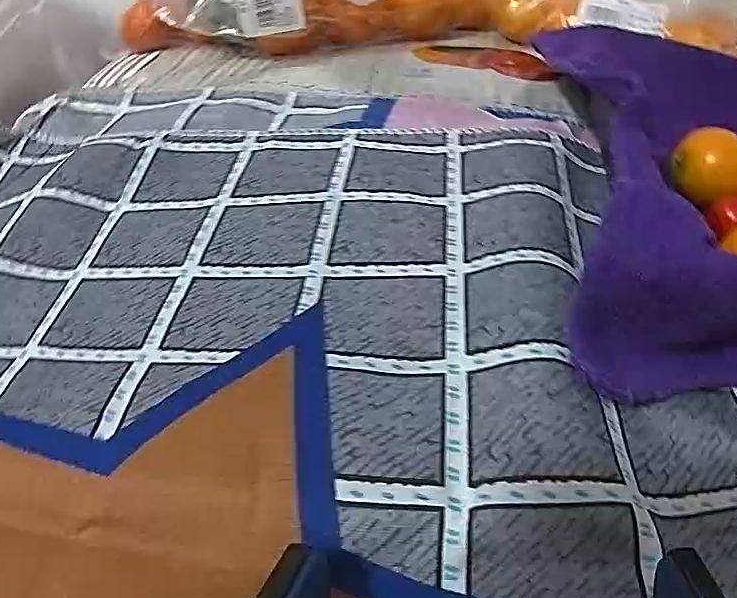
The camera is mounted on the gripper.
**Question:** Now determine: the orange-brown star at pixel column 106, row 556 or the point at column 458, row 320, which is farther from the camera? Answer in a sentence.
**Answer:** Between the orange-brown star at pixel column 106, row 556 and the point at column 458, row 320, the greater distance from the camera belongs to the point at column 458, row 320.

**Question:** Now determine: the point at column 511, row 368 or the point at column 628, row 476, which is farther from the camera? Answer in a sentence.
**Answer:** Between the point at column 511, row 368 and the point at column 628, row 476, the greater distance from the camera belongs to the point at column 511, row 368.

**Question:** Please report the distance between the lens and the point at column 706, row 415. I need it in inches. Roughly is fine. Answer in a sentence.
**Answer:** From where the picture was taken, the point at column 706, row 415 is about 6 inches away.

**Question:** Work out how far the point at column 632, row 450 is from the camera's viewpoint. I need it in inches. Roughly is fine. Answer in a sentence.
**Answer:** The photo places the point at column 632, row 450 at a depth of 5 inches.

